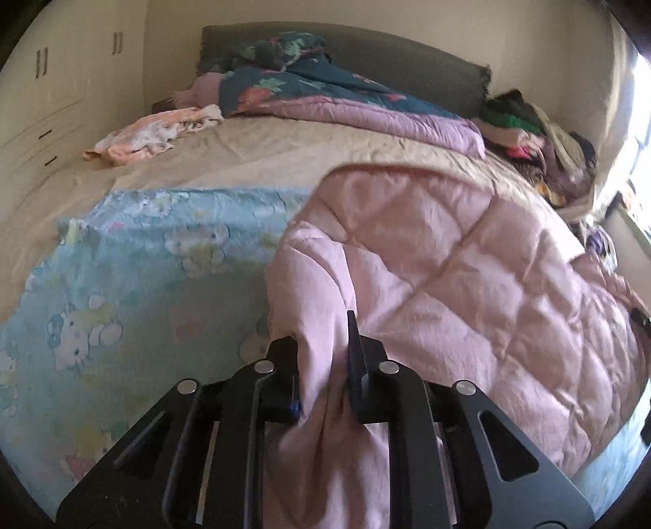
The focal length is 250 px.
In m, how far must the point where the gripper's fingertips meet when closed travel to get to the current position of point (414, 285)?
0.083

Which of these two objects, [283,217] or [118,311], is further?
[283,217]

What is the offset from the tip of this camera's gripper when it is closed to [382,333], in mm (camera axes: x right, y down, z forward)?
(37, 12, 20)

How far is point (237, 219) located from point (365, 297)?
228 mm

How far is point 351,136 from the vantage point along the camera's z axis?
76.9 cm

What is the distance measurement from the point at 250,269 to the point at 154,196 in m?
0.265

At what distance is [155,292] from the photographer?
0.222m

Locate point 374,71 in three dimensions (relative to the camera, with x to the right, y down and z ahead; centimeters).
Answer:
(32.7, -123.8, 128.0)

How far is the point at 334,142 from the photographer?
2.244 feet

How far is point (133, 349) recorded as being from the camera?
17.1 cm

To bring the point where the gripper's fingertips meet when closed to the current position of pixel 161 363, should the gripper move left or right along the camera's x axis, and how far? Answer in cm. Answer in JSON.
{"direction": "left", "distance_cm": 14.1}

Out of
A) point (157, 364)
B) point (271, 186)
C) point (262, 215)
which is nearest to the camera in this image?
point (157, 364)

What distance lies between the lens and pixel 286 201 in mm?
370

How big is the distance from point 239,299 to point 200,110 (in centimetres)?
83.1

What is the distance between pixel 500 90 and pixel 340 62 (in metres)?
1.288

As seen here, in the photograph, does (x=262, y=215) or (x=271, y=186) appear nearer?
(x=262, y=215)

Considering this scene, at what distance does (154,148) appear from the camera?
54.0 centimetres

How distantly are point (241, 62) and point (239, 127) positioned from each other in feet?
1.893

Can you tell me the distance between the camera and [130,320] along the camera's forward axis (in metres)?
0.192

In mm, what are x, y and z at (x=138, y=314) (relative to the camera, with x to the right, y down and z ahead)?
(-189, 56, 198)

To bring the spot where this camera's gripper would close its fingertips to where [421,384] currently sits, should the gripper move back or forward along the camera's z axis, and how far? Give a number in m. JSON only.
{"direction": "back", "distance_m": 0.068}

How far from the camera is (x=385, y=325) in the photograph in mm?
155

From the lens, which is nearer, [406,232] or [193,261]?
[406,232]

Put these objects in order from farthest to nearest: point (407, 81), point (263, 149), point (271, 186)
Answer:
point (407, 81) → point (263, 149) → point (271, 186)

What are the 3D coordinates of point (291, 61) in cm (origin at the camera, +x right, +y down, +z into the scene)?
(-15.8, -93.2, 89.8)

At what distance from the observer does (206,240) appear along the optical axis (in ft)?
0.932
